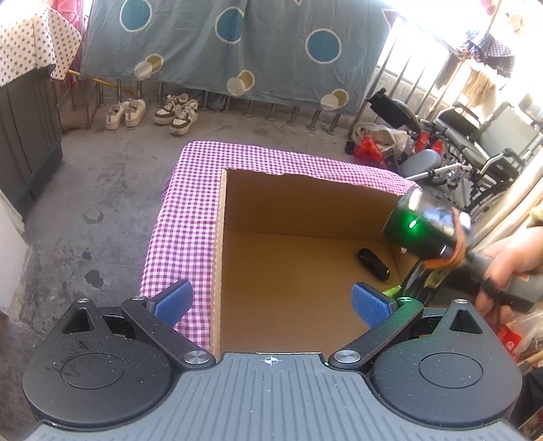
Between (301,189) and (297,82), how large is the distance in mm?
1238

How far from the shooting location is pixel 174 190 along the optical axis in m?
0.365

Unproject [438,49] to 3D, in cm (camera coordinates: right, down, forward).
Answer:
(105.8, -111.9, 107.4)

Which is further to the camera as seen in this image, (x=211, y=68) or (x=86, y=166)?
(x=211, y=68)

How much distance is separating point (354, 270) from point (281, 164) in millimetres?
245

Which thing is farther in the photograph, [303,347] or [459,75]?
[459,75]

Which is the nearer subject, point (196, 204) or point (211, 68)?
point (196, 204)

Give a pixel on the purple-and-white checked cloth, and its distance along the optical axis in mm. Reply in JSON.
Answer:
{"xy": [190, 210], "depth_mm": 351}

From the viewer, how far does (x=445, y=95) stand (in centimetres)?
132.9

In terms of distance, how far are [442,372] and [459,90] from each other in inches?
81.27

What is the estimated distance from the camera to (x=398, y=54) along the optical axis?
114.7 cm

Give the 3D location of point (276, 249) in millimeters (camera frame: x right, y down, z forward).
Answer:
(5, 33, 343)

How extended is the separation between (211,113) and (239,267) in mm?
1323

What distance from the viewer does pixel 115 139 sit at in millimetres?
1060

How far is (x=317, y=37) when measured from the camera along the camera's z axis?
1057mm

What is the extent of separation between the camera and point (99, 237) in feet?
2.421

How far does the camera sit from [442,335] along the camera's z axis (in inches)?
2.49

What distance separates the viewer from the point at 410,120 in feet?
3.242
